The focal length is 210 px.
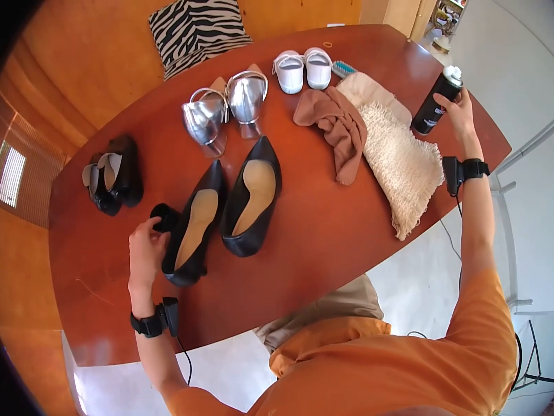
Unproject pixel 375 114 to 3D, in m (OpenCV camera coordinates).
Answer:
(0.208, -0.204, 0.394)

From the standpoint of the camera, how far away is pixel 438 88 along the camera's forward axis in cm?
27.9

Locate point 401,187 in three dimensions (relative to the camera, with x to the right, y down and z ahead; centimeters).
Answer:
(23.1, -3.8, 34.7)

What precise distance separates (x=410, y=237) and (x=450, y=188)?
4.88 inches

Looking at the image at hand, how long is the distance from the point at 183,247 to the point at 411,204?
39.7 centimetres

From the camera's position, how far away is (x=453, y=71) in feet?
0.736

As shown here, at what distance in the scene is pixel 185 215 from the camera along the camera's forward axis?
1.196 ft

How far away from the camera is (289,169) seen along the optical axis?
405 mm

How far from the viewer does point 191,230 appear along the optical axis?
35.2cm

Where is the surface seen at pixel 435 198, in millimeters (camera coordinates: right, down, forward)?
(315, -19, 341)

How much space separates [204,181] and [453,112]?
0.487 meters

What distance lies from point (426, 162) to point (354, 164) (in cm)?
17.5

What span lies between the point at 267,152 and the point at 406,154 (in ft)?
0.947

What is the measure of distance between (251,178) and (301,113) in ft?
0.563

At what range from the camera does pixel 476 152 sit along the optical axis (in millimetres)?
236

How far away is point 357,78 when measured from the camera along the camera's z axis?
417 millimetres

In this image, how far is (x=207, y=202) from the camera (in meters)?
0.366

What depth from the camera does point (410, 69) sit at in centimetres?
113.9
